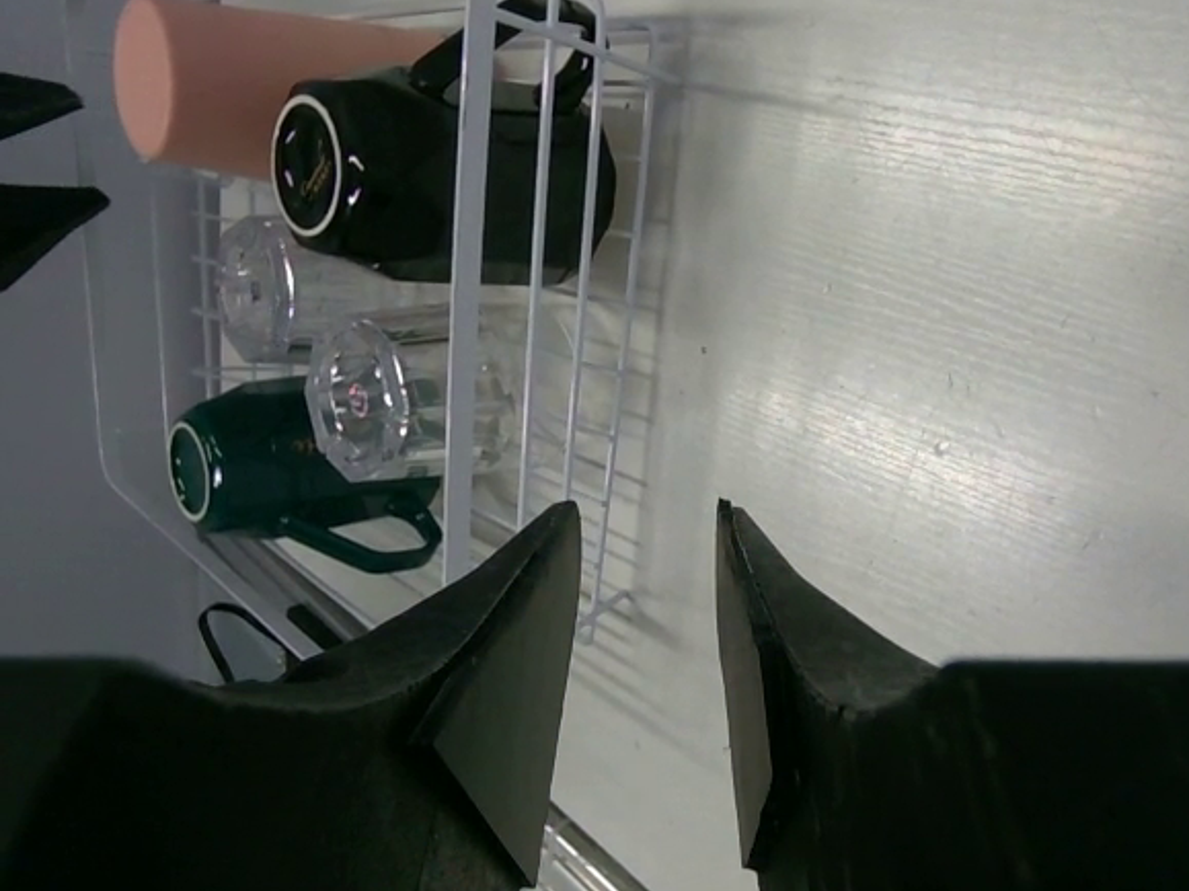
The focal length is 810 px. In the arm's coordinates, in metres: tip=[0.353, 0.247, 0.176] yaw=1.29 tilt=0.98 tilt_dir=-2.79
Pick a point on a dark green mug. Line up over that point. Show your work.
Dark green mug: pixel (249, 473)
Spot straight below the gripper: (982, 426)
Offset right in the image ~ -0.276 m
Offset up in the image ~ -0.034 m
Image right, in the arm's axes = (cos(yaw), sin(yaw)) = (cos(1.29), sin(1.29)) = (0.277, 0.961)
Image up, in the arm's axes = (-sin(yaw), cos(yaw)) = (-0.961, 0.277)
Move = offset right * image right + offset up * image up = -0.276 * (0.277, 0.961) + (-0.034) * (-0.961, 0.277) = (-0.044, -0.275) m
Goal = tip + move = (0.353, 0.247) + (-0.044, -0.275) = (0.309, -0.028) m
Distance to move = sqrt((-0.044)**2 + (-0.275)**2) = 0.278 m
Lined up to begin with (within 0.02 m)? 0.278 >= 0.02, so no
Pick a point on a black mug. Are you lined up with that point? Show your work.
Black mug: pixel (362, 169)
Spot straight below the gripper: (982, 426)
Offset right in the image ~ -0.156 m
Offset up in the image ~ 0.085 m
Image right, in the arm's axes = (cos(yaw), sin(yaw)) = (cos(1.29), sin(1.29)) = (0.277, 0.961)
Image up, in the arm's axes = (-sin(yaw), cos(yaw)) = (-0.961, 0.277)
Move = offset right * image right + offset up * image up = -0.156 * (0.277, 0.961) + 0.085 * (-0.961, 0.277) = (-0.125, -0.126) m
Goal = tip + move = (0.353, 0.247) + (-0.125, -0.126) = (0.228, 0.121) m
Distance to move = sqrt((-0.125)**2 + (-0.126)**2) = 0.177 m
Lined up (within 0.02 m)? 0.177 >= 0.02, so no
